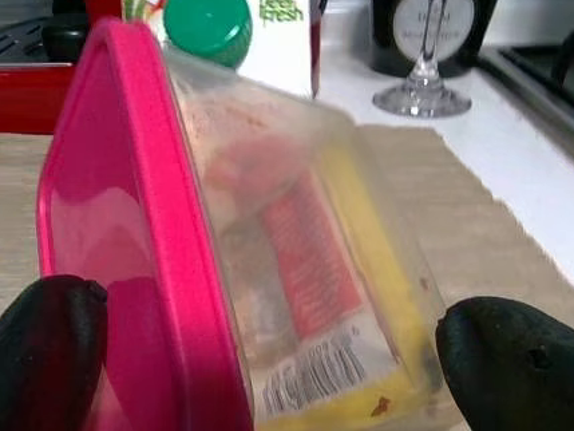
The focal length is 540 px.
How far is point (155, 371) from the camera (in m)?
0.085
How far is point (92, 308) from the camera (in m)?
0.095
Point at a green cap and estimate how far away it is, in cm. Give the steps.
Pixel: (210, 15)
Edge pixels: (167, 0), (252, 31)
Apparent size = sqrt((252 - 167)^2 + (31 - 0)^2) = 90 px
Real size ≈ 3.0 cm
Depth = focal length * real size / apparent size = 540 * 3.0 / 90 = 18.0 cm
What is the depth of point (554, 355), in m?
0.074
